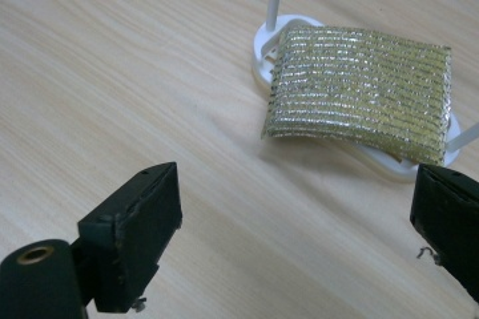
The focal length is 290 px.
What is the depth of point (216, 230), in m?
0.189
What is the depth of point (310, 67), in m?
0.195
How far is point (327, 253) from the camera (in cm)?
18.9
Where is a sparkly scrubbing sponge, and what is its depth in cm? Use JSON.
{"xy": [359, 84], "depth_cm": 18.7}
